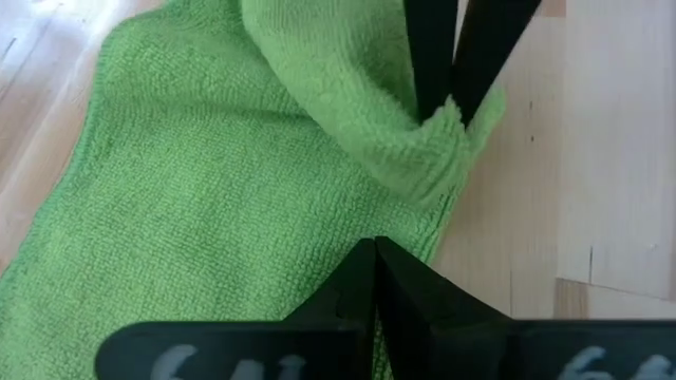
Q1. Find the depth of pixel (306, 34). Report lengths in cm.
A1. The camera is 10.9 cm from pixel (306, 34).

Q2. Compute the depth of pixel (337, 202) in camera coordinates. Report lengths in cm.
A2. Its depth is about 11.5 cm.

Q3. Can you tell how much farther the camera is from pixel (25, 167) than from pixel (271, 289)? Report lengths in cm.
A3. 3.8 cm farther.

